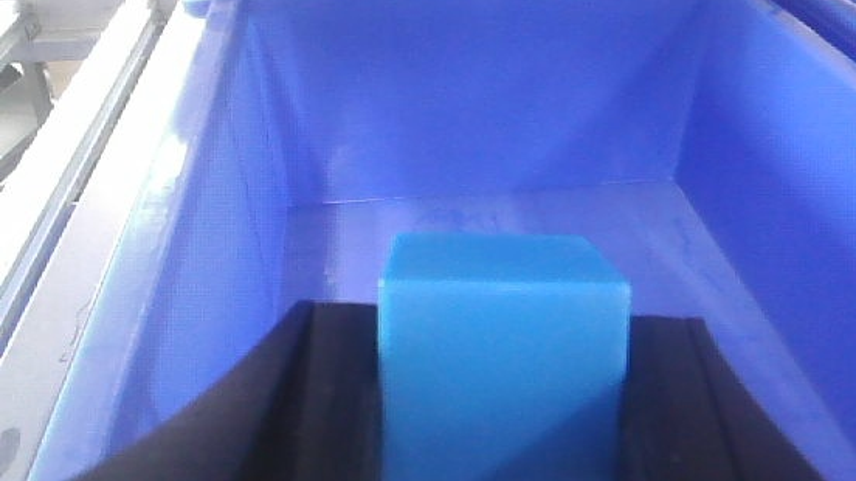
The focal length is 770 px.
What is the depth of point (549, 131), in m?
0.580
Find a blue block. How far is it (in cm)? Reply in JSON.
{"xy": [504, 328], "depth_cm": 9.9}
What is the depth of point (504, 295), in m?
0.098
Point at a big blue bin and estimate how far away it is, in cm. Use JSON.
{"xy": [670, 121], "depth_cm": 59.1}
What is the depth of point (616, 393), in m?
0.101
